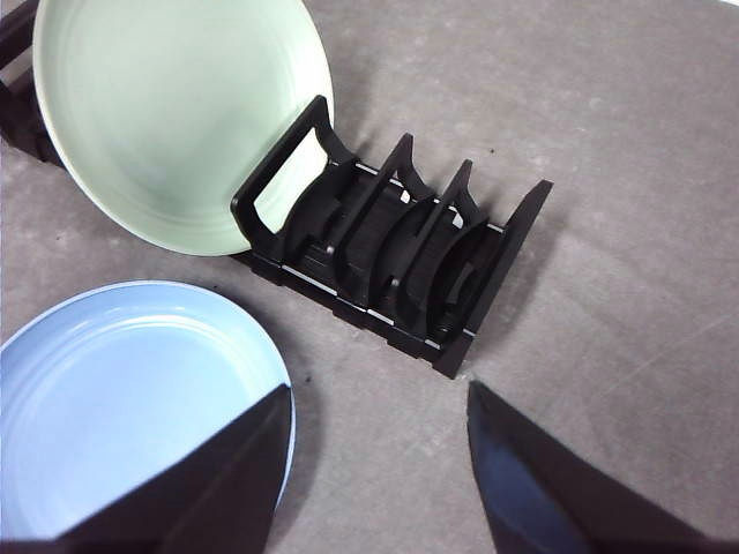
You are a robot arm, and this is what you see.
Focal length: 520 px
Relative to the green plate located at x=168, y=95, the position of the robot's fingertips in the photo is lower.
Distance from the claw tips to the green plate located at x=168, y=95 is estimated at 283 mm.
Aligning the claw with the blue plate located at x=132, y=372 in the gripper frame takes 158 mm to the left and 107 mm down.
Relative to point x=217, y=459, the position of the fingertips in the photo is higher.
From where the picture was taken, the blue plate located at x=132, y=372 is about 335 mm away.
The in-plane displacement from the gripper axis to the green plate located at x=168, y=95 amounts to 132 mm to the left and 59 mm up.
